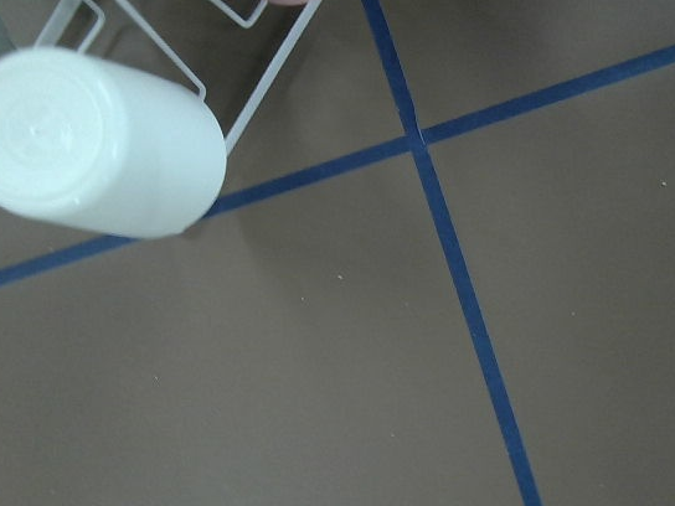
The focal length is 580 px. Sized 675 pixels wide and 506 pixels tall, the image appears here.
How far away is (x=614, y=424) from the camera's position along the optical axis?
0.327 metres

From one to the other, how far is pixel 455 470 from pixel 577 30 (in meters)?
0.263

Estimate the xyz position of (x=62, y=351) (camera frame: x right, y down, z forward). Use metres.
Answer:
(-0.167, 0.060, 0.359)

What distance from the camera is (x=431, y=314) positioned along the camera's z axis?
0.335 meters

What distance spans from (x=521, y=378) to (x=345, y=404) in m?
0.104

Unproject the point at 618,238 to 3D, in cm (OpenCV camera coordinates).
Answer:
(16.0, -0.8, 32.2)

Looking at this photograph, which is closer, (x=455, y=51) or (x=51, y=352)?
(x=455, y=51)

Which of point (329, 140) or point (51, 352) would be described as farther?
point (51, 352)

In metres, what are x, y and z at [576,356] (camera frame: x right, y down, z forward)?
(0.137, 0.060, 0.328)

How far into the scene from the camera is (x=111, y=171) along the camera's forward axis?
0.187 m

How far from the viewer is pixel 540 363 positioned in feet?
1.082

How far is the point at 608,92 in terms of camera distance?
320mm

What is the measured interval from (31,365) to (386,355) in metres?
0.217

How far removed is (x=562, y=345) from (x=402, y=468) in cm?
11.7

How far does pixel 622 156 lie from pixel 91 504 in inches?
14.82

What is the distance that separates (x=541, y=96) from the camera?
1.062ft

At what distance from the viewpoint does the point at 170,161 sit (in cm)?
21.4

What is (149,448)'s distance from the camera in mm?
355

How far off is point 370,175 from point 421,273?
64mm

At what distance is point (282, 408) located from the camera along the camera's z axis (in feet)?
1.136
